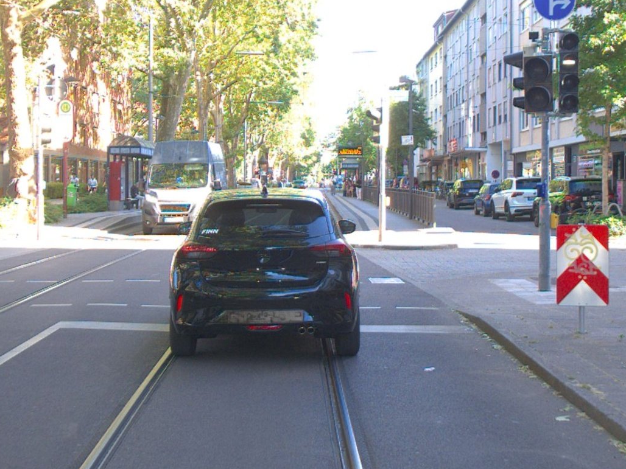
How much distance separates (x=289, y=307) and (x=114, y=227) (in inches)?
868

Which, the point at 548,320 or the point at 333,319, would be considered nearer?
the point at 333,319

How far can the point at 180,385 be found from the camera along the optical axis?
7.52 metres

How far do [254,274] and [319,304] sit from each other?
1.92 feet

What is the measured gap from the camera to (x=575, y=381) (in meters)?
7.28

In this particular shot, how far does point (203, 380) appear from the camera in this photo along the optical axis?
7780mm

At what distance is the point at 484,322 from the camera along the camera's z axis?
419 inches

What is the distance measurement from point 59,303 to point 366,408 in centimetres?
646

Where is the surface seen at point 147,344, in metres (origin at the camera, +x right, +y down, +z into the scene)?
(-1.55, 0.99, 9.28)

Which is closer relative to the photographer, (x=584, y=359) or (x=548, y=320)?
(x=584, y=359)

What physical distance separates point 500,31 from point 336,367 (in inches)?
2411

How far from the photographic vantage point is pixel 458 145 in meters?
77.5

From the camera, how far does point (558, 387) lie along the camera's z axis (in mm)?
7532

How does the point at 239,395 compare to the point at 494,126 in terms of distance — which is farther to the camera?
the point at 494,126

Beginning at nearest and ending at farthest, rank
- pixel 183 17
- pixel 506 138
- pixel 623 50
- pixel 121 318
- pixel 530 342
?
pixel 530 342, pixel 121 318, pixel 623 50, pixel 183 17, pixel 506 138

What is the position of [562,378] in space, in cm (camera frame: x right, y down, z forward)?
(191, 105, 762)

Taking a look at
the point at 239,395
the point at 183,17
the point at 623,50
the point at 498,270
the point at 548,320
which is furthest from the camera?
the point at 183,17

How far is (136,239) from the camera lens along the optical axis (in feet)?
83.7

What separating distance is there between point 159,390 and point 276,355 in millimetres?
1401

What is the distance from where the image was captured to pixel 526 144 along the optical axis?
187 ft

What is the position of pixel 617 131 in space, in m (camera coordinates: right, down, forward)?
(10.49, -3.41, 33.91)

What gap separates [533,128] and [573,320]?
47.4 metres

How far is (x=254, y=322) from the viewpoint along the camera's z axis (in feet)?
26.4
